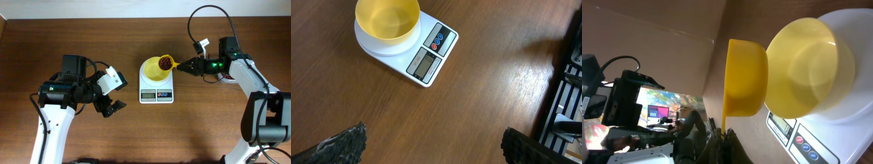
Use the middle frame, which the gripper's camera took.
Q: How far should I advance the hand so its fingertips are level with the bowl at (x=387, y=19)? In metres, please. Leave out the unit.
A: 0.273
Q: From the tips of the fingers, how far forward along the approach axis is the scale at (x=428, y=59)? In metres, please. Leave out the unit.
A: 0.248
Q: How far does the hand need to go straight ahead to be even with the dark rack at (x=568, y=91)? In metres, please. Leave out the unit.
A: 0.226
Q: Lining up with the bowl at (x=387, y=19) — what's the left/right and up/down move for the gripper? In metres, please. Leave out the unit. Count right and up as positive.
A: (-0.106, +0.054)
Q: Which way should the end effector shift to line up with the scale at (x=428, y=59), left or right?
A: left
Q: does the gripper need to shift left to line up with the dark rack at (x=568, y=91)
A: no
